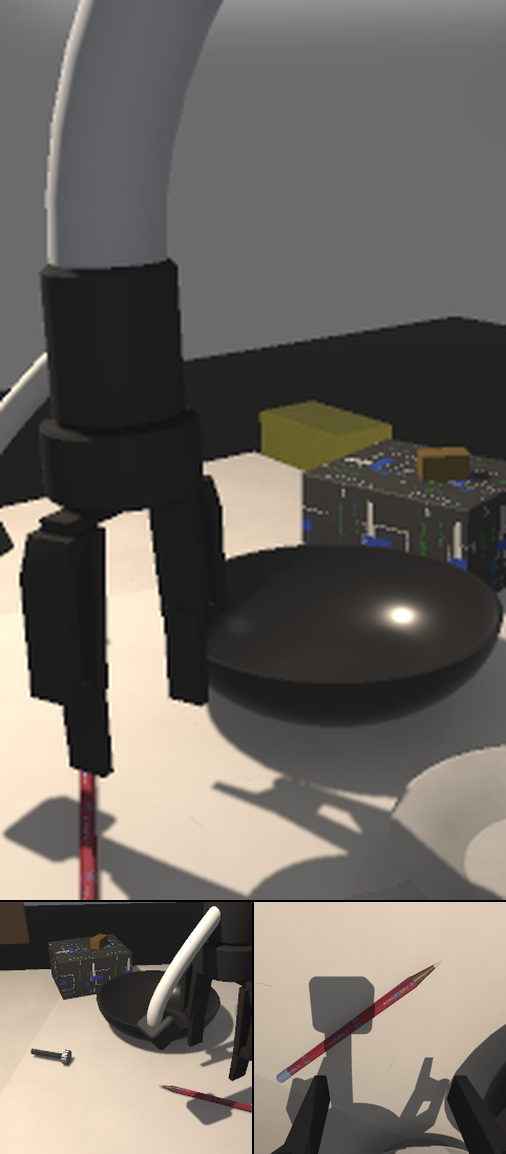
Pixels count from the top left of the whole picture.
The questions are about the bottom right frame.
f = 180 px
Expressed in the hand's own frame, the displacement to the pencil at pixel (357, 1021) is 1.8 cm to the left, 2.2 cm up and 3.3 cm forward.
